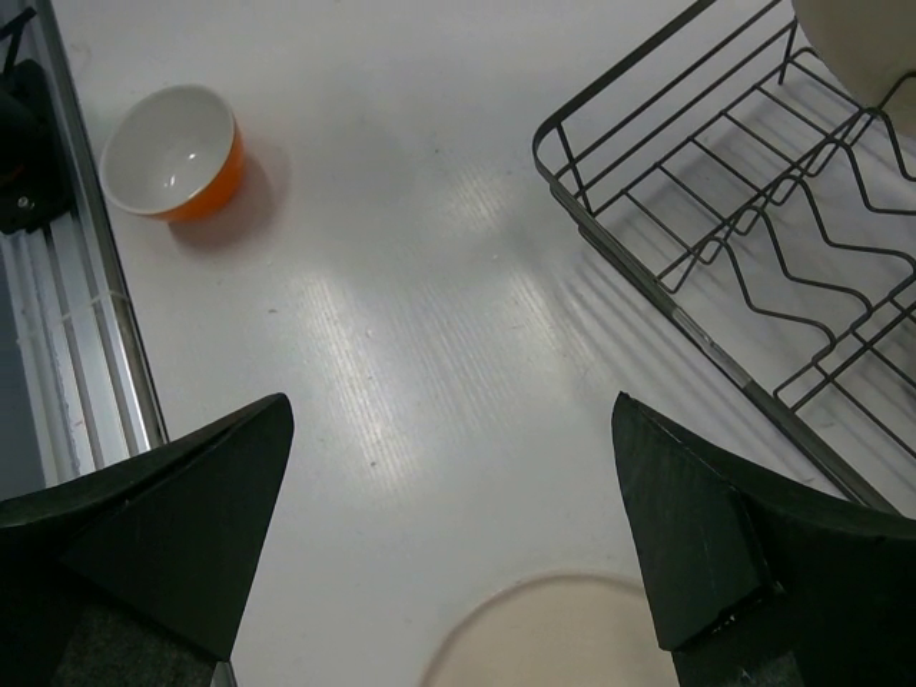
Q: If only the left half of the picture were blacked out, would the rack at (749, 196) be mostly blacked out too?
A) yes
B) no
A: B
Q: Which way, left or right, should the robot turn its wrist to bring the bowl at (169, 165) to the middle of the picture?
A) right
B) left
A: B
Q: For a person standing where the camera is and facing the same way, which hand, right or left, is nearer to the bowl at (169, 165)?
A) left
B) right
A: A
